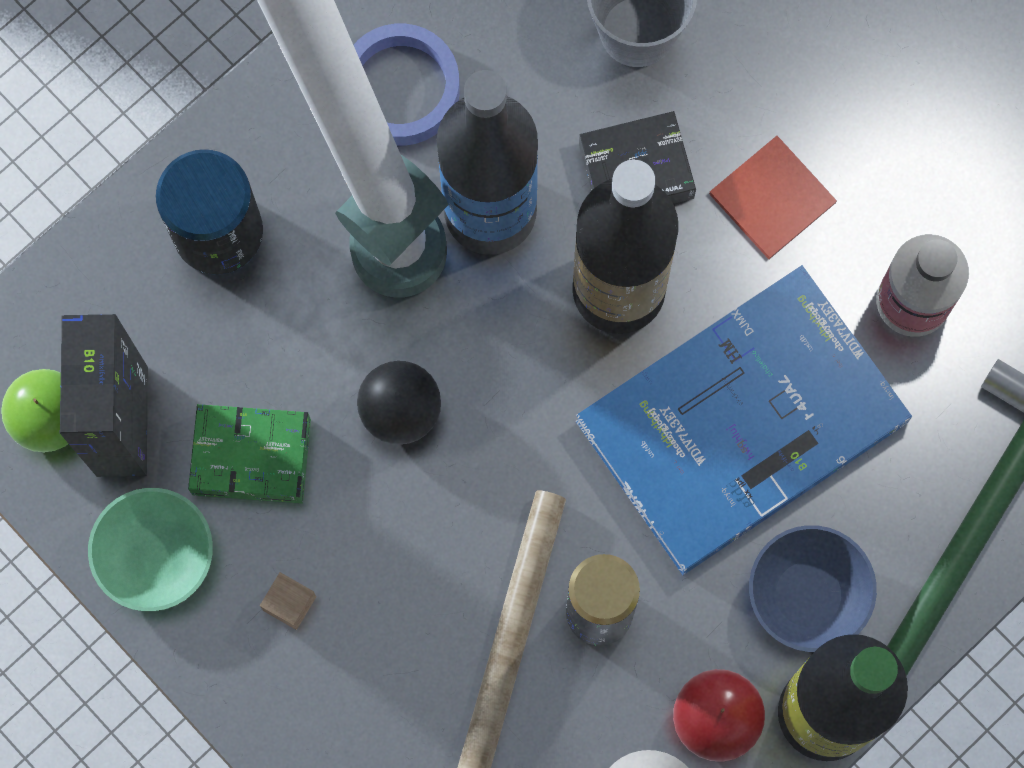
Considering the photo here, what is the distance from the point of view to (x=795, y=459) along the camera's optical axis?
2.11 meters

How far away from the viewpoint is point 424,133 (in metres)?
2.18

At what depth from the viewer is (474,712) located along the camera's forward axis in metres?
2.07

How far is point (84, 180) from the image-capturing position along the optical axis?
2.96 m

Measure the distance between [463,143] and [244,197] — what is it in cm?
20.6

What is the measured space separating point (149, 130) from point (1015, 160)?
1141 millimetres

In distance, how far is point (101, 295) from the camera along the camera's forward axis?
2.17m

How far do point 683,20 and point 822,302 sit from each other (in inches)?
10.03

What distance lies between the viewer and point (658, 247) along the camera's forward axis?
1964mm

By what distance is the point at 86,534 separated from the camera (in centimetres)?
212.4

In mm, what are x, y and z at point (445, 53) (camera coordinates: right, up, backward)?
(-55, 271, -2186)

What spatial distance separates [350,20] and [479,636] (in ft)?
1.73

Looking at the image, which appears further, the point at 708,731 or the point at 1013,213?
the point at 1013,213

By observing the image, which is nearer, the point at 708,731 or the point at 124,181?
the point at 708,731

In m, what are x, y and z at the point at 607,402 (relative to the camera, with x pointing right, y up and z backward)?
(0.076, -0.015, -2.120)

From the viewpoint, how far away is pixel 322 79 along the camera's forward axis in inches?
70.61
